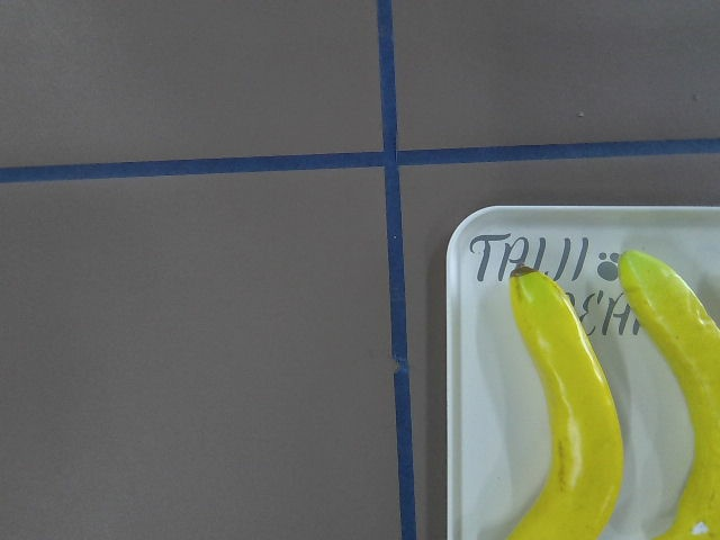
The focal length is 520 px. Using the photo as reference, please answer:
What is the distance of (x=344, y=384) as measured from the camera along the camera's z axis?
1.127ft

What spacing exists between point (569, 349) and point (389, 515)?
0.520 ft

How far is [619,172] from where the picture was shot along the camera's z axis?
0.35m

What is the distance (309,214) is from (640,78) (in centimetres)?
23.9

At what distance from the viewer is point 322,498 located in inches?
13.49

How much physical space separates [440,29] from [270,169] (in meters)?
0.14

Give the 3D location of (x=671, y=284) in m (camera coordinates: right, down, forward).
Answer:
(0.189, 0.007, 0.318)

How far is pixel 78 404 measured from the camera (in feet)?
1.12

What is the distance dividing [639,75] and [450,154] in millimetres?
138

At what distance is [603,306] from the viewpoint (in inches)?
13.65

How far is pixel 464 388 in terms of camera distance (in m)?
0.34

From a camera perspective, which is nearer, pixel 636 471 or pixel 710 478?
pixel 710 478

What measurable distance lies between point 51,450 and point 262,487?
14.0 cm

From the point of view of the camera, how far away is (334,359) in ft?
1.13

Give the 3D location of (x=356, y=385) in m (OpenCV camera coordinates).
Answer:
(-0.003, 0.074, 0.344)

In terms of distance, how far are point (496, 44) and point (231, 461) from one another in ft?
1.07

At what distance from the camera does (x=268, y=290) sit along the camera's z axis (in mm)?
343

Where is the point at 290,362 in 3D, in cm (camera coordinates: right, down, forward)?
(-4.6, 5.9, 34.3)

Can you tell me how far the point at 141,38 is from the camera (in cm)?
34.3
